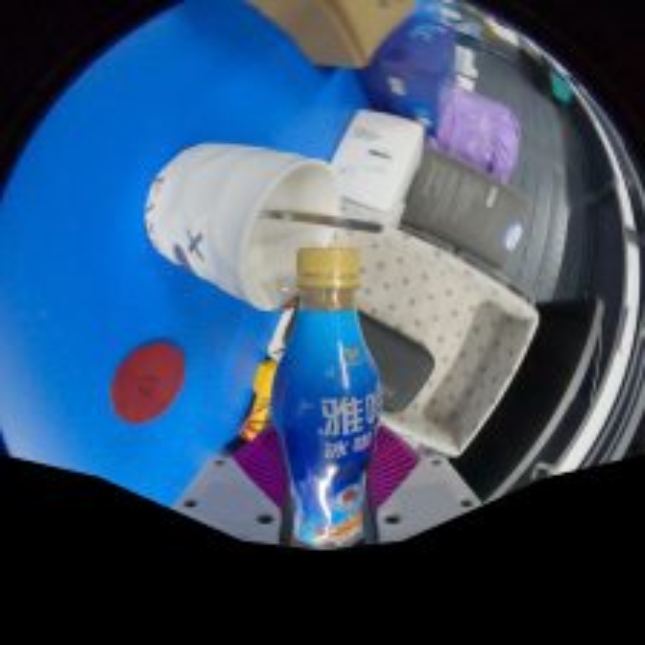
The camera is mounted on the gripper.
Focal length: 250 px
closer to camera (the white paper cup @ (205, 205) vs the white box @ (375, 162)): The white paper cup.
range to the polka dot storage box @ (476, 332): 14 in.
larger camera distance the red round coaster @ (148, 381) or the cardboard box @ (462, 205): The cardboard box.
